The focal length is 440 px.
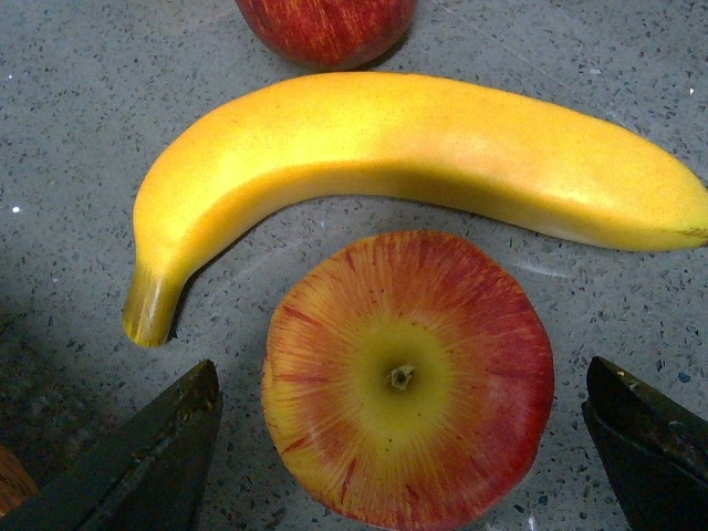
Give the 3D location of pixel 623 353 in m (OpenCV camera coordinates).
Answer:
(0.087, 0.026, 0.142)

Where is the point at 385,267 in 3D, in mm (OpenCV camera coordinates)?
(6, -1, 90)

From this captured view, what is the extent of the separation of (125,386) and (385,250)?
12.0 centimetres

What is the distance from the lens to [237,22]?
20.1 centimetres

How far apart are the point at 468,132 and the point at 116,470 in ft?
0.390

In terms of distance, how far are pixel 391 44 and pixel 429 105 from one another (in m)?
0.054

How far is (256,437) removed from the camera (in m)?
0.148

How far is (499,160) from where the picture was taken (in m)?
0.130

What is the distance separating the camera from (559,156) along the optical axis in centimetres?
12.7

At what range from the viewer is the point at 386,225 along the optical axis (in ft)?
0.534

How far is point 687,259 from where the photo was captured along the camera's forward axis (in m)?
0.147

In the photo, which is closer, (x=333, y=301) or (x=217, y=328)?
(x=333, y=301)

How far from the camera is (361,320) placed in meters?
0.088

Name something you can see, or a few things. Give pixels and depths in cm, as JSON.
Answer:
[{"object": "long yellow banana", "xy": [420, 149], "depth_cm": 13.3}]

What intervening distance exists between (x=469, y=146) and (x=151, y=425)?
0.358 feet

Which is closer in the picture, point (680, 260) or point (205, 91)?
point (680, 260)

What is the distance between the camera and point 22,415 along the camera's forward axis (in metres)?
0.160

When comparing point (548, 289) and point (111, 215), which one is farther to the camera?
point (111, 215)
